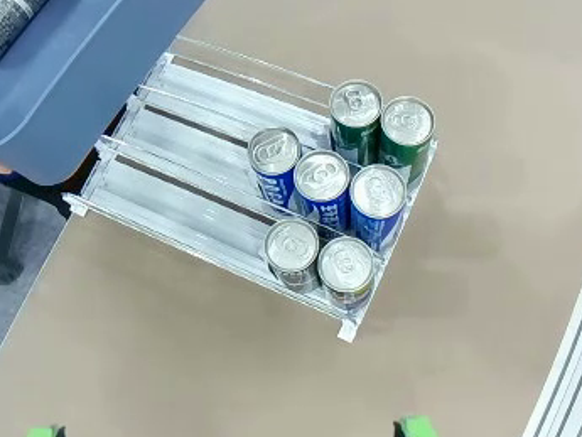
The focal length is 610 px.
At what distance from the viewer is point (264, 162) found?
0.571m

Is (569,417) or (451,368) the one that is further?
(569,417)

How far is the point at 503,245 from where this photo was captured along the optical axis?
2.186ft

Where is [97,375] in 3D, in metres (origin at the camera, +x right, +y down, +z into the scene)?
(-0.224, 0.183, 0.665)

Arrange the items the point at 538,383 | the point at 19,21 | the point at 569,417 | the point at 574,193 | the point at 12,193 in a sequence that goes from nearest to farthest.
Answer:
1. the point at 19,21
2. the point at 538,383
3. the point at 574,193
4. the point at 569,417
5. the point at 12,193

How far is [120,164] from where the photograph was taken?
73.6 cm

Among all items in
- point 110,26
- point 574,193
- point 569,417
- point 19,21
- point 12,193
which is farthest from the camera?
point 12,193

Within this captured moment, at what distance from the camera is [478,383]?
62.5cm

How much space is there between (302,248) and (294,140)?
103mm

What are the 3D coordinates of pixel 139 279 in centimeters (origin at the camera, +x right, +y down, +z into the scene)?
(-17.7, 7.1, 69.4)

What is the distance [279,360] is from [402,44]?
420 millimetres

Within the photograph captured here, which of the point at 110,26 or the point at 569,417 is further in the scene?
the point at 569,417

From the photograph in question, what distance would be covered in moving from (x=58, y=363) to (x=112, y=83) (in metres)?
0.386

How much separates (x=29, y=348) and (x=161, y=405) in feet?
0.604

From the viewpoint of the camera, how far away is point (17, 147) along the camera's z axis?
389 millimetres

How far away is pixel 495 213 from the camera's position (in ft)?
2.226

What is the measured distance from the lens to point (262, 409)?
0.639 m

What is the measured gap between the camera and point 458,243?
2.205 feet

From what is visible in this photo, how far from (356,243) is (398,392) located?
189 mm

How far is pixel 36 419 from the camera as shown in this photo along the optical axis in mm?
655

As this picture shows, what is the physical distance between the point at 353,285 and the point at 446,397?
19.0cm

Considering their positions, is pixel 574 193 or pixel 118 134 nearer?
pixel 574 193

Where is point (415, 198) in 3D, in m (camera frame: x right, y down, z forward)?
(0.144, -0.024, 0.692)
